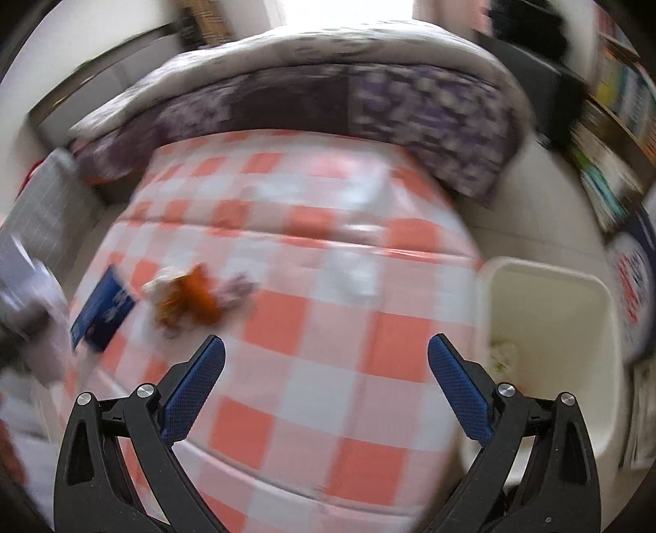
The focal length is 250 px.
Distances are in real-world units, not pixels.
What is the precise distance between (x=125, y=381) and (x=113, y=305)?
0.105 metres

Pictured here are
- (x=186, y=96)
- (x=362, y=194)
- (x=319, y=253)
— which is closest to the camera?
(x=319, y=253)

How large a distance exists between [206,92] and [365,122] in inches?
16.08

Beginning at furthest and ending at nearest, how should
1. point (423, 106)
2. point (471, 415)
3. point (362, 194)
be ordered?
point (423, 106) > point (362, 194) > point (471, 415)

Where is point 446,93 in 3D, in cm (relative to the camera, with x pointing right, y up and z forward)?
(19.3, 28.2, 30.7)

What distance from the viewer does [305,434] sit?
17.5cm

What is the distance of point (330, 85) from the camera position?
361 mm

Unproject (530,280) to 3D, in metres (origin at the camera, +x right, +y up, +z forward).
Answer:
(0.229, -0.015, 0.219)

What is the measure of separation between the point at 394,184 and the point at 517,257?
43.6 centimetres

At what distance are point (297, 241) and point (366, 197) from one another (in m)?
0.099

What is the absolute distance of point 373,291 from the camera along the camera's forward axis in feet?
0.760

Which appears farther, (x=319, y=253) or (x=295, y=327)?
(x=319, y=253)

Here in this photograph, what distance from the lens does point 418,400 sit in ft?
0.577

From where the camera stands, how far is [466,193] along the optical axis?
0.359 meters

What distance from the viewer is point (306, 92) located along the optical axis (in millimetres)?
376

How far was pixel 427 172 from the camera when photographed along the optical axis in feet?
1.327

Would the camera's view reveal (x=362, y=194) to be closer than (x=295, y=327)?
No

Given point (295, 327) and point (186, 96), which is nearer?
point (295, 327)

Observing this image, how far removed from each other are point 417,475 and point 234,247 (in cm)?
30.3

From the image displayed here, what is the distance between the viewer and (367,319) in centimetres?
21.9

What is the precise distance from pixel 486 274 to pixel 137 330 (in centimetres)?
41.3

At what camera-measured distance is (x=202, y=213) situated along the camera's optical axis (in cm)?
32.6

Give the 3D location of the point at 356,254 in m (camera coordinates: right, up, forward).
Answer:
(0.028, 0.012, 0.256)
